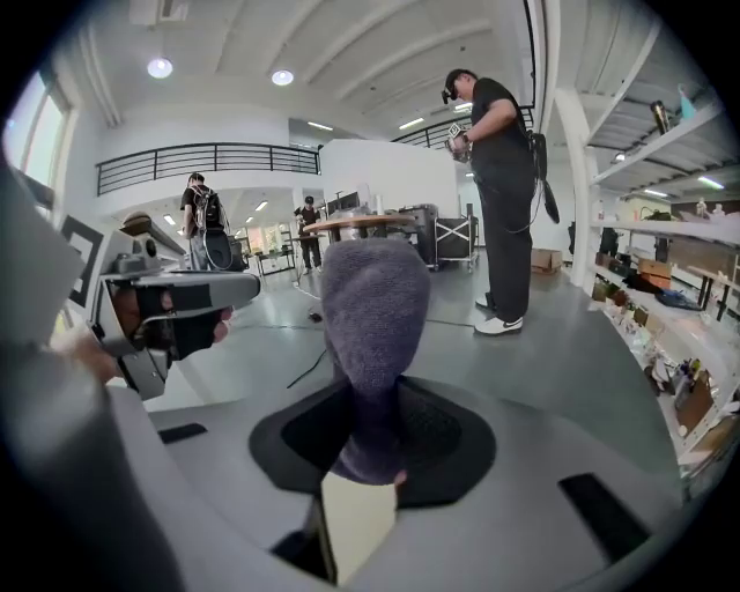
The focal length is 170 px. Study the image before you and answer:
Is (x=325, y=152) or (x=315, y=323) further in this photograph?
(x=325, y=152)

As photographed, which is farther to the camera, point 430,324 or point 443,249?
point 443,249

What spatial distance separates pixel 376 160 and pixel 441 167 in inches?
61.46

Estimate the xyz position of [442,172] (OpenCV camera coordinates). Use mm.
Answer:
(1322, -2189, 2750)

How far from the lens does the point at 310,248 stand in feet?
11.602

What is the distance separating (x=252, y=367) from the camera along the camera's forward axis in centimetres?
85.4

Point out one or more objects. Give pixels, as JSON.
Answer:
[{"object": "cloth", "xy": [370, 324]}]

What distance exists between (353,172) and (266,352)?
178.10 inches

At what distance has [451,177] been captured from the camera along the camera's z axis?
2684 millimetres

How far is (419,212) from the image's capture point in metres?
2.483

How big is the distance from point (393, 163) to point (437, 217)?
5.944 feet

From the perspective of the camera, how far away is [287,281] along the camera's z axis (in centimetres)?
310.6

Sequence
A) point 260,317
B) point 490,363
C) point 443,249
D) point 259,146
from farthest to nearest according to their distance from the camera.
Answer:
point 259,146 > point 443,249 > point 260,317 > point 490,363

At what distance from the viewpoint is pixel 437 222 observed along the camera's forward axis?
2328 mm

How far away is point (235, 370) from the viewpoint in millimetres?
818

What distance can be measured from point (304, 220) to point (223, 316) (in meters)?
3.957

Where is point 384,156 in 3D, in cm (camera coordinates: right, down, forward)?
(29.7, -298.3, 332.0)

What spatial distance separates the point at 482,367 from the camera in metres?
0.710
